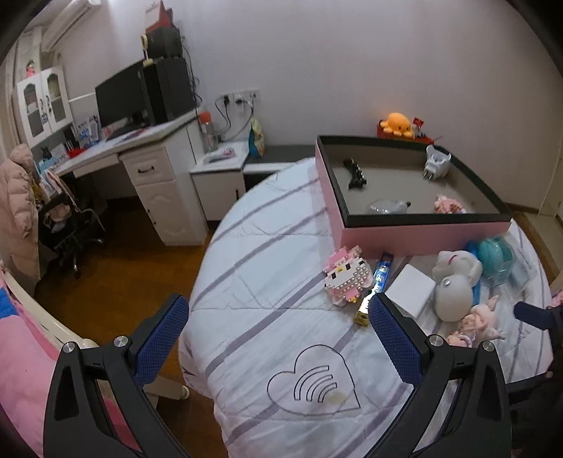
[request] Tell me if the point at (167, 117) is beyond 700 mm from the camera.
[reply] yep
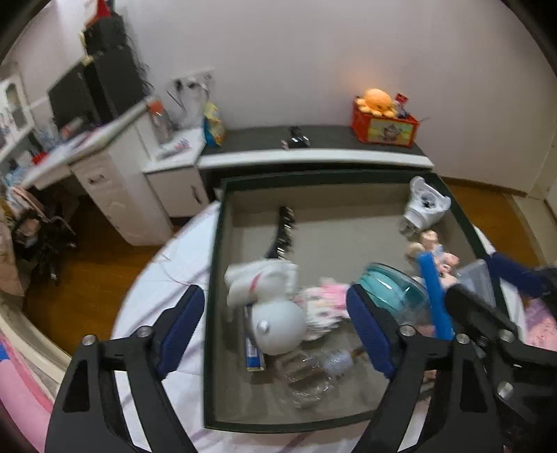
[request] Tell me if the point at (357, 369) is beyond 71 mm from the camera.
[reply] yep
